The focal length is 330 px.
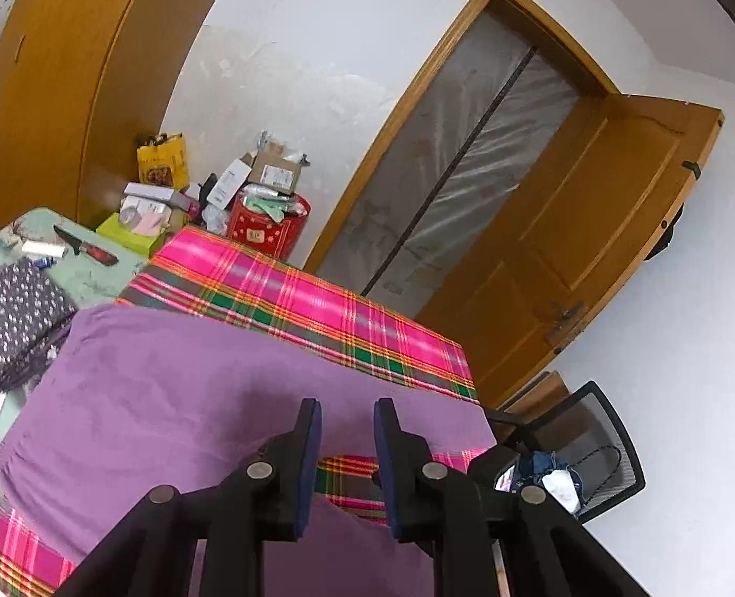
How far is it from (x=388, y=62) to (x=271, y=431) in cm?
137.1

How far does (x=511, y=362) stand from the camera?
3.649 ft

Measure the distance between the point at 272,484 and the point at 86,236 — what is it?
2.850 feet

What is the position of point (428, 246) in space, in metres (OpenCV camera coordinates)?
(0.360, -0.308, 1.898)

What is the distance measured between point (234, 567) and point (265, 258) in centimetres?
69.8

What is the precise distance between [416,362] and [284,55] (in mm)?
1280

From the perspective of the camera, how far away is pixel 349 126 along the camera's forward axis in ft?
4.097

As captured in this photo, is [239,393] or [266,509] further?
[239,393]

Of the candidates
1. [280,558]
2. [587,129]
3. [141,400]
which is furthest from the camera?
[587,129]

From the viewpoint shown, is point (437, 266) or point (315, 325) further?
point (437, 266)

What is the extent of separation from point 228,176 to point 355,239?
2.763 feet

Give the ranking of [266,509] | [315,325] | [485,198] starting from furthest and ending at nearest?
[485,198], [315,325], [266,509]

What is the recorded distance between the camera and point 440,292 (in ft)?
6.569

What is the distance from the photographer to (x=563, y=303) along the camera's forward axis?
988 mm

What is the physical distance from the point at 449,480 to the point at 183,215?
153.9 centimetres

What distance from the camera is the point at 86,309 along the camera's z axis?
34.5 cm

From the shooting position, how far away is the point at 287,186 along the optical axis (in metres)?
1.263

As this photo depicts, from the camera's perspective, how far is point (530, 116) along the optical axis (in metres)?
1.444

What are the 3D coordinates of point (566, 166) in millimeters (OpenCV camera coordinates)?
(970, -658, 1281)

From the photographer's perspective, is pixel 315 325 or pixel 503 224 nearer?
pixel 315 325

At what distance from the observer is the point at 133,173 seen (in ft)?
3.634

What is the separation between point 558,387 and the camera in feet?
3.580

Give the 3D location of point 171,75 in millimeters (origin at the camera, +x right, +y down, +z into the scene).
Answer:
(-803, -971, 949)
